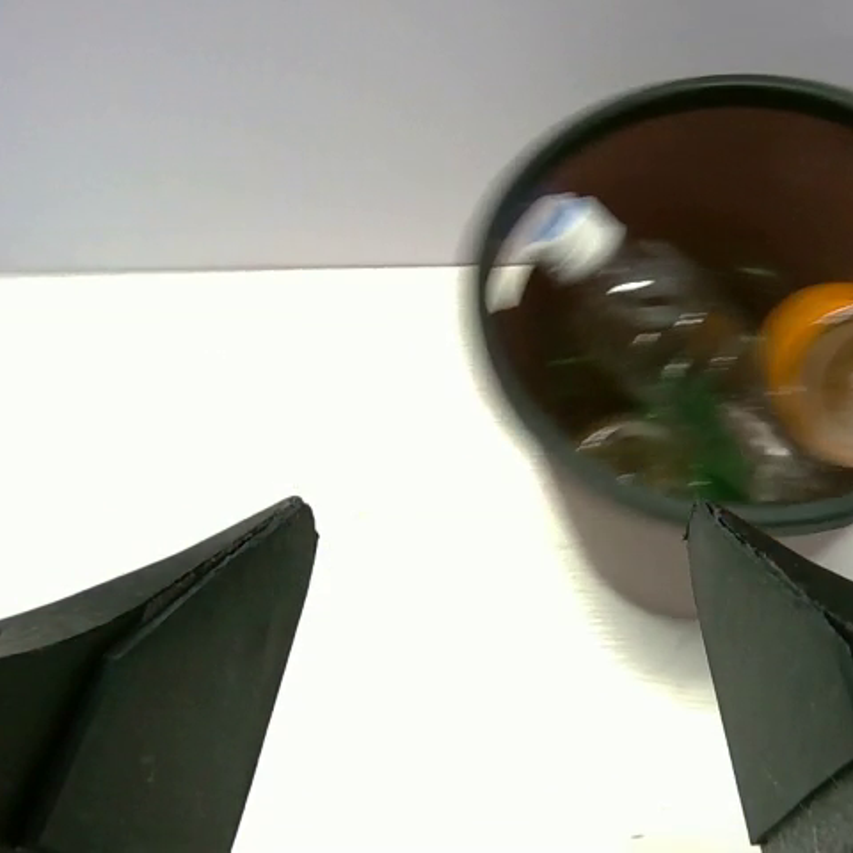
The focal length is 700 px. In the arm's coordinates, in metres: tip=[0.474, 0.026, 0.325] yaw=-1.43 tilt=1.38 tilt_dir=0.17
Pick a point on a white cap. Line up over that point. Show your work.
White cap: at (574, 235)
Going straight down, the gripper lands at: (592, 702)
Offset right in the picture ≈ 0.012 m, after correcting for the viewing angle (in raw pixels, the point is left of the landing spot)
Offset up in the picture ≈ 0.157 m
Picture right, in the arm's axes = (cos(yaw), sin(yaw)) = (cos(-1.43), sin(-1.43)) = (0.140, -0.990)
Picture up, in the arm's axes = (-sin(yaw), cos(yaw)) = (0.990, 0.140)
Move = offset right · picture right + offset up · picture up = 0.012 · (0.140, -0.990) + 0.157 · (0.990, 0.140) = (0.157, 0.010) m
Goal = tip + move = (0.474, 0.026) + (0.157, 0.010) = (0.631, 0.036) m
Length of the move = √(0.157² + 0.010²) = 0.157 m
Lined up before moving (within 0.02 m)? 0.157 ≥ 0.02, so no
